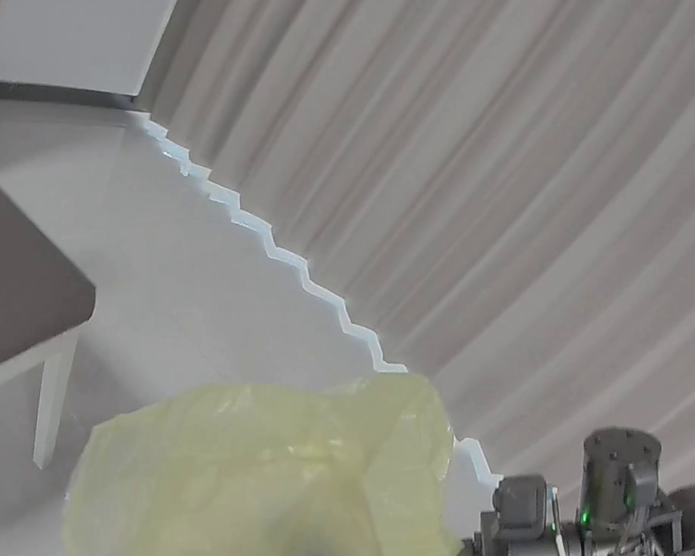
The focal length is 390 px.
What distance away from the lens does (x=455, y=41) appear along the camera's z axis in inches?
49.40

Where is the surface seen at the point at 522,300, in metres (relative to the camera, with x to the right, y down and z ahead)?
(0.568, 0.066, 1.243)

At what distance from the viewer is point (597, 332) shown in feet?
3.747

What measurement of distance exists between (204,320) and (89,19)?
1.496 m

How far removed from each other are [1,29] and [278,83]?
1.168 meters

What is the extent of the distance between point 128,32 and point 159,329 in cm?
156.3

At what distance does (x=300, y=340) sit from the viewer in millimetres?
1247

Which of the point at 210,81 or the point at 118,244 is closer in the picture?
the point at 118,244

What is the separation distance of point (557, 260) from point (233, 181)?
4.298 feet

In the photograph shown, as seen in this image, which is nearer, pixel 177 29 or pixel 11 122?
pixel 11 122

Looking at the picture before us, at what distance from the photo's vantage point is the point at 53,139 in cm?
122.6

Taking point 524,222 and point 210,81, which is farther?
point 210,81

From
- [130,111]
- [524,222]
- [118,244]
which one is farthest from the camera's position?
[130,111]

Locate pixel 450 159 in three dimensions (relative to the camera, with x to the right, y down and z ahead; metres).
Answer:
(0.360, -0.406, 1.342)

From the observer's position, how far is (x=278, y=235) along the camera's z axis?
1601 mm

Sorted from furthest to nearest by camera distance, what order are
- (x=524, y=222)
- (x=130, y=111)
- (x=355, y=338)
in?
(x=130, y=111) → (x=355, y=338) → (x=524, y=222)

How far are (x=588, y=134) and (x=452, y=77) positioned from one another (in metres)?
0.456

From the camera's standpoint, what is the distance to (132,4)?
4.720ft

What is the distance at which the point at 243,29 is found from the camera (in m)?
1.505

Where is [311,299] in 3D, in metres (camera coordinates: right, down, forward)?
(-0.135, 0.083, 1.485)

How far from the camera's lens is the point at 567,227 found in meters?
1.201

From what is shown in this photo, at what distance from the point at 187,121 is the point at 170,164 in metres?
0.250

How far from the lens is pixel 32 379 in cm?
59.8
